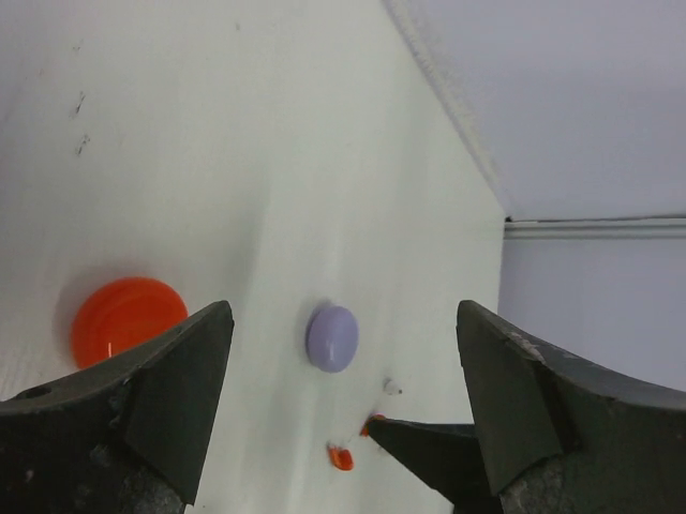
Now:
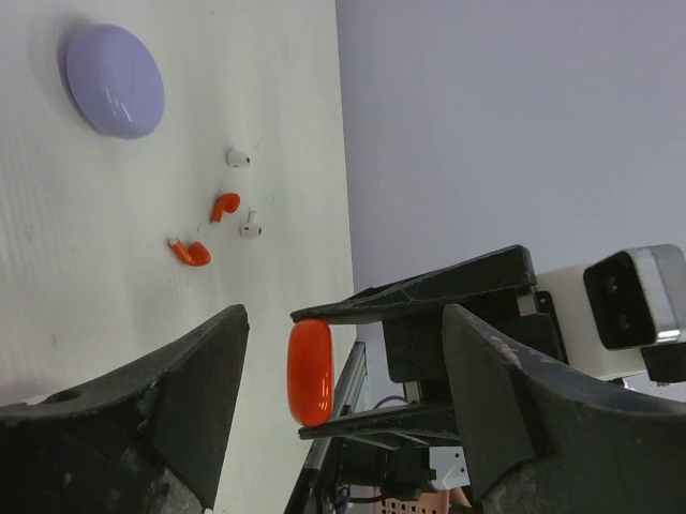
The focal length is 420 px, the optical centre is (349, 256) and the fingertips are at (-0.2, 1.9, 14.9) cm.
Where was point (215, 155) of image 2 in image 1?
[377, 384]
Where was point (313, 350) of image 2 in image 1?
out of view
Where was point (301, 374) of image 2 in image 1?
out of view
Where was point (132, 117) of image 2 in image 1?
[334, 359]
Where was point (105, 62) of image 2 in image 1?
[332, 328]
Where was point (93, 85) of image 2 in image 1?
[321, 339]
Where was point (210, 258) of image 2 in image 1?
[353, 466]
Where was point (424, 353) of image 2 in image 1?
out of view
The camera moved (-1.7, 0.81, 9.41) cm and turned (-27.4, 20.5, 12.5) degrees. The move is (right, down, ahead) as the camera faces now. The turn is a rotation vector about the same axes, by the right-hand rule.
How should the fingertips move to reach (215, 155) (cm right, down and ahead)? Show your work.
Match in image 1: (377, 384)
Lens distortion: small
With the camera's turn undone = (377, 384) rotated by (27.4, -20.5, -12.5) degrees = (228, 187)
Parallax in y = 187 - 155 = 32 px
Pixels from centre = 187 - 256 = -69 px
Depth = (focal length × move down - pixels from centre × move ahead) / parallax = (420 × 0.81 - (-69) × 9.41) / 32 = (340.2 - (-649.29)) / 32 = 989.49 / 32 = 30.9 cm
Right of the camera = (x - centre x) × depth / focal length = (215 - 349) × 30.9 / 420 = -9.9 cm
Down from the camera = (y - centre y) × depth / focal length = (155 - 256) × 30.9 / 420 = -7.4 cm
From the fingertips = (right, down, depth) - fingertips = (-9.9, -7.4, 30.9) - (-0.2, 1.9, 14.9) = (-9.7, -9.3, 16.0) cm
Would closing now pinch that exact spot? no
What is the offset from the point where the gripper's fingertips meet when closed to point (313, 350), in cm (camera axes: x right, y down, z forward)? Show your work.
Match in image 1: out of view, so can't triangulate
Depth ≈ 18.0 cm
Right of the camera = (x - centre x) × depth / focal length = (313 - 349) × 18.0 / 420 = -1.5 cm
Down from the camera = (y - centre y) × depth / focal length = (350 - 256) × 18.0 / 420 = 4.0 cm
From the fingertips = (right, down, depth) - fingertips = (-1.5, 4.0, 18.0) - (-0.2, 1.9, 14.9) = (-1.3, 2.1, 3.1) cm
Would closing now pinch that exact spot? no
